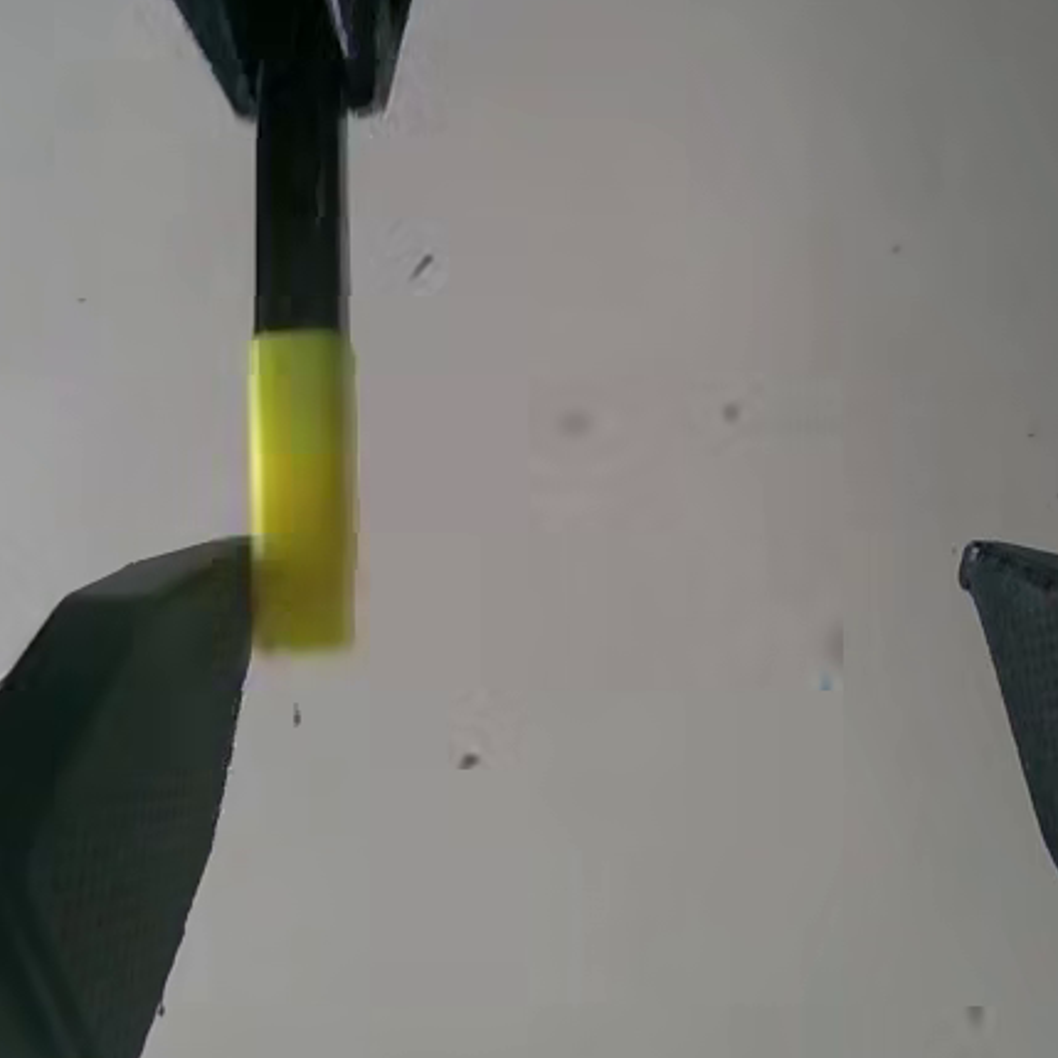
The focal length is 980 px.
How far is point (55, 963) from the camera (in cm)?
6.0
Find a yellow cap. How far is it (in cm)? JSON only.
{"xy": [299, 368], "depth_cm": 10.1}
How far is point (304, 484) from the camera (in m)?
0.10
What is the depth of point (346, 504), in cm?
10.4
